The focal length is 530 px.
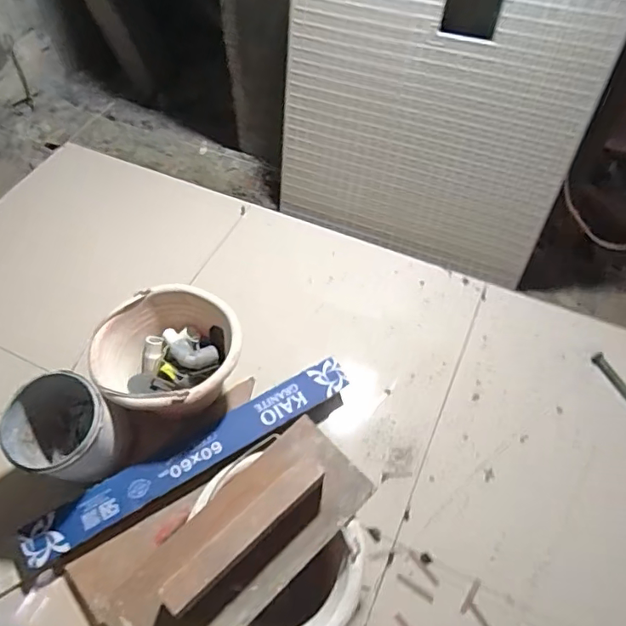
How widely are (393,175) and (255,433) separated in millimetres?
623

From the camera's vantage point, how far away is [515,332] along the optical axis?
1086 millimetres

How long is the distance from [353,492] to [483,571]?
27.9 centimetres

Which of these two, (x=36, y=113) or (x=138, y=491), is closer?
(x=138, y=491)

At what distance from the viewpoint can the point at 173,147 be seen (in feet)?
4.799

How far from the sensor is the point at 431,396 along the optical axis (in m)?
1.016

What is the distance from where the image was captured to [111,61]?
5.053 ft

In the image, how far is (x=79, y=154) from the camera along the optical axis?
1378 millimetres

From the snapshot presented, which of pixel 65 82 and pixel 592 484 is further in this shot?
pixel 65 82

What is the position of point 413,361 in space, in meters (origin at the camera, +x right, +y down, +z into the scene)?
(0.200, 0.096, 1.058)

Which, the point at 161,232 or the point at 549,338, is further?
the point at 161,232

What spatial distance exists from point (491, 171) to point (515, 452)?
53.4 cm

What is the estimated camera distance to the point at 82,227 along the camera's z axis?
1371 millimetres

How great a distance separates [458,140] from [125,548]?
94.5 cm

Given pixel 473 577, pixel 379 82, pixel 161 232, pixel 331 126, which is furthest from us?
pixel 161 232

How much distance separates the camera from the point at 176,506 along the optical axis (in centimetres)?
86.5

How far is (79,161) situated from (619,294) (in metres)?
1.347

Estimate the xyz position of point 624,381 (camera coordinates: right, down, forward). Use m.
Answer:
(0.585, 0.128, 1.012)

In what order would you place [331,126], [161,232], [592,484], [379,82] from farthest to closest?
[161,232] → [331,126] → [379,82] → [592,484]

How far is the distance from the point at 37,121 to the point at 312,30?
868mm

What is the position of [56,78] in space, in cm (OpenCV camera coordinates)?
(-72.1, -65.9, 144.5)

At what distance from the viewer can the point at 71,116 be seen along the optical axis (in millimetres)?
1474

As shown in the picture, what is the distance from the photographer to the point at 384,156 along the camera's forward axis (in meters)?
1.133
